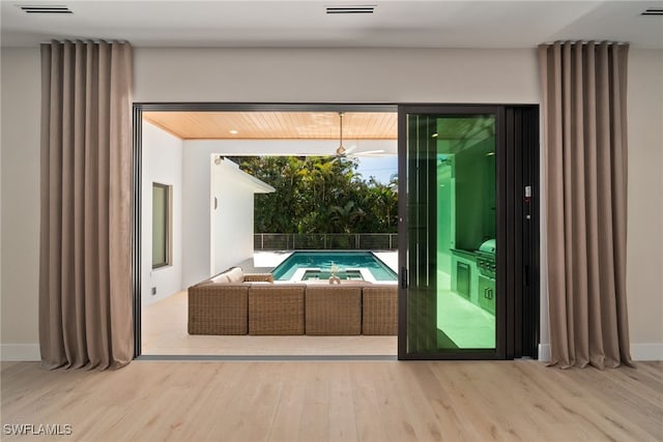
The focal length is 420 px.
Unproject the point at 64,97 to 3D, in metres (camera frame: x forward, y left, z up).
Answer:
(3.52, 2.24, 1.04)

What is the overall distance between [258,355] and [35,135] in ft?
9.09

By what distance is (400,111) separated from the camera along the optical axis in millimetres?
3717

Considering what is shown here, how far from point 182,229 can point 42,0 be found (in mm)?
4752

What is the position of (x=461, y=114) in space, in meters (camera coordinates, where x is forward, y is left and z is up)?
(3.74, -1.16, 0.95)

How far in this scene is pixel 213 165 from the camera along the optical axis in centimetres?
752

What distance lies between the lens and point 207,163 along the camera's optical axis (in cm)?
734

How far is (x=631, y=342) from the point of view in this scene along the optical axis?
12.2 ft

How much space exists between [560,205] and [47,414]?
4086 mm

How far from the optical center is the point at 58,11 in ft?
9.95

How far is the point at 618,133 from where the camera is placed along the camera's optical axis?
11.7 feet

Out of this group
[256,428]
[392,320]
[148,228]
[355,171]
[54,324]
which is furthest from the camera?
[355,171]

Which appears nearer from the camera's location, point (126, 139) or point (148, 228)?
point (126, 139)

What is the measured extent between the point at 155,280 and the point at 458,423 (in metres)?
5.17

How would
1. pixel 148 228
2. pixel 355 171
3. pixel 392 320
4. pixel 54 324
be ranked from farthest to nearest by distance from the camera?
pixel 355 171
pixel 148 228
pixel 392 320
pixel 54 324

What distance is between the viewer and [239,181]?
32.1 feet

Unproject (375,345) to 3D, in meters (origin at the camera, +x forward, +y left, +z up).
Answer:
(4.30, -0.45, -1.28)

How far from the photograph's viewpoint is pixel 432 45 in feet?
11.8

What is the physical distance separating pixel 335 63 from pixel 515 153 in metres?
1.81

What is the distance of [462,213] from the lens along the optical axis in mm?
3764

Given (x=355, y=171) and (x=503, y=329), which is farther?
(x=355, y=171)

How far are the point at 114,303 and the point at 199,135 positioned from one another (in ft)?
13.5

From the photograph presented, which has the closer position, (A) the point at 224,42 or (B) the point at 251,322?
(A) the point at 224,42
